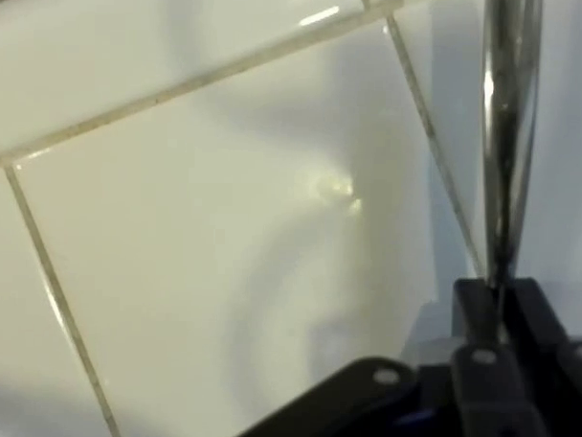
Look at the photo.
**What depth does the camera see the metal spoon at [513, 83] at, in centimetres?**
It's roughly 14.8cm from the lens.

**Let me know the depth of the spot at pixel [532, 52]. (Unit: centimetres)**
Roughly 14.7cm.

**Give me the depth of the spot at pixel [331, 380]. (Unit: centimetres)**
Roughly 11.9cm.

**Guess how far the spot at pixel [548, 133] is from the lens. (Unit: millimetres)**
The depth is 177mm.

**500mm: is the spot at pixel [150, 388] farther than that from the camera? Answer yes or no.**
No

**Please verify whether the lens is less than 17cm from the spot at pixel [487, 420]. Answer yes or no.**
Yes

